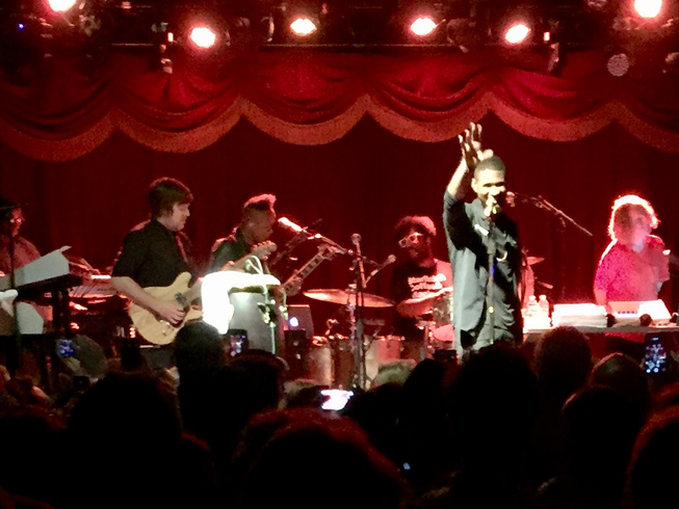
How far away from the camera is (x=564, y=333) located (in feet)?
13.6

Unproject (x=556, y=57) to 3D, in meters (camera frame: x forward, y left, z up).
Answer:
(9.81, -1.94, 1.77)

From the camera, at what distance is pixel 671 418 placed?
2.25 m

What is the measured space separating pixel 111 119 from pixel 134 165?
1.98 m

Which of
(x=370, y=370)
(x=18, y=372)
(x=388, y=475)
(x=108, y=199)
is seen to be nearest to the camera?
(x=388, y=475)

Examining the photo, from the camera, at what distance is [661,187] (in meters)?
11.8

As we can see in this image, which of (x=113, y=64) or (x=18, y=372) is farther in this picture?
(x=113, y=64)

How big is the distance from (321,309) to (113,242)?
2.34 metres

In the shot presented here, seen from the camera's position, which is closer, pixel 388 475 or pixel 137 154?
pixel 388 475

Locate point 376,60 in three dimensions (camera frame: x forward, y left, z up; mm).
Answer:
(10224, -349, 1783)

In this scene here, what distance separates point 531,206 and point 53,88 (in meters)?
5.11

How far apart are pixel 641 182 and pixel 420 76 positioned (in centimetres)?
317

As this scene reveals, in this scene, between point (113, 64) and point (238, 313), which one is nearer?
point (238, 313)

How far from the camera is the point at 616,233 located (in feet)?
30.1

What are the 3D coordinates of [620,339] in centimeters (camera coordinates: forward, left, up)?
(837, -216, -65)

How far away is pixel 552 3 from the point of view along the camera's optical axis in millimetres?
10210

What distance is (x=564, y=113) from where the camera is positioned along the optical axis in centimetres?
999

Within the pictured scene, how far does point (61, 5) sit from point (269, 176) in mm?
3453

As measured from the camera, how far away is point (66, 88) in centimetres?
1009

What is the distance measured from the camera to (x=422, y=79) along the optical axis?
1011cm

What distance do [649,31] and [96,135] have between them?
16.3 feet

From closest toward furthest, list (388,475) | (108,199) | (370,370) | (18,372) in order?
(388,475), (18,372), (370,370), (108,199)

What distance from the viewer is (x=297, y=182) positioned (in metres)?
12.2
